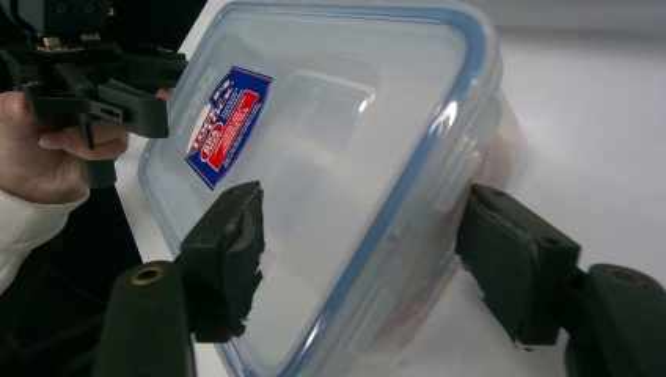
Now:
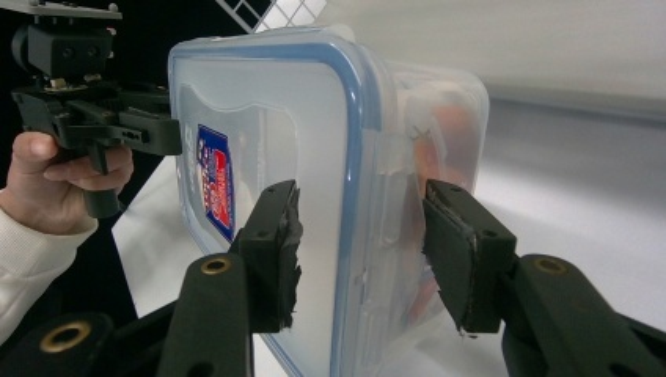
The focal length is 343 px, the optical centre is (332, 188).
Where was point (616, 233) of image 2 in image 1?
out of view
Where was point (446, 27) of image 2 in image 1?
out of view
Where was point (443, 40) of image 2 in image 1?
out of view
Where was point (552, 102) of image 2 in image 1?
out of view
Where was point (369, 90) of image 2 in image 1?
moved
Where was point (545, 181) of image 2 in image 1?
[584, 57]
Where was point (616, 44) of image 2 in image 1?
out of view
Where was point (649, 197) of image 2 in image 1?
out of view
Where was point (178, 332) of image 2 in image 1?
on the gripper
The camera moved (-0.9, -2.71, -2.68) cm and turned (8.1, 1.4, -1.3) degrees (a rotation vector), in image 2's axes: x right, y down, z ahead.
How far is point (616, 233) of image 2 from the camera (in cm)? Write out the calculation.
Same point in image 1: out of view, so can't triangulate
Depth ≈ 14.5 cm
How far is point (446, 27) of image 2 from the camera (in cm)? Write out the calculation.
Same point in image 1: out of view, so can't triangulate
Depth ≈ 25.3 cm
